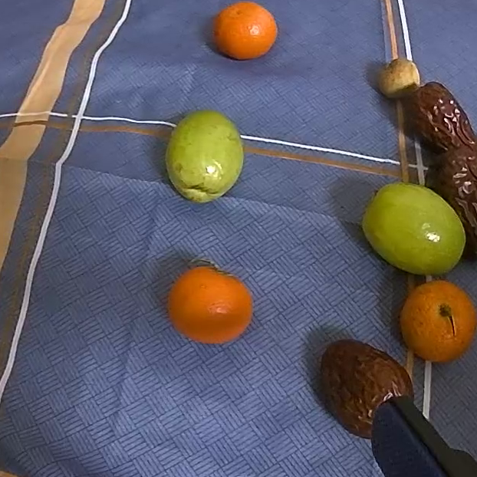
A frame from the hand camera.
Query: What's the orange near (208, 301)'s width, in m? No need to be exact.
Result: 0.04m
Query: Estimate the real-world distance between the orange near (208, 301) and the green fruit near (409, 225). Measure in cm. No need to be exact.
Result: 9cm
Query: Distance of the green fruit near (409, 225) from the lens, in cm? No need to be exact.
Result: 19cm
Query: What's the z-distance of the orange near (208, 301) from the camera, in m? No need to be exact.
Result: 0.19m
